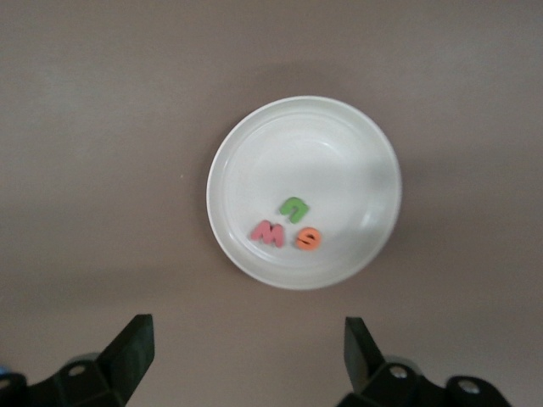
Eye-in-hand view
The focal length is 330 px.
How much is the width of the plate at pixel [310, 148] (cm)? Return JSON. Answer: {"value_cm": 19.7}
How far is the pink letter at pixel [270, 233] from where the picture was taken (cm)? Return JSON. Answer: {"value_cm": 35.4}
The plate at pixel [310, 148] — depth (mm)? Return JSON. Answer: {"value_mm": 340}
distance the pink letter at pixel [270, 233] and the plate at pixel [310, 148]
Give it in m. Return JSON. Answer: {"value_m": 0.099}
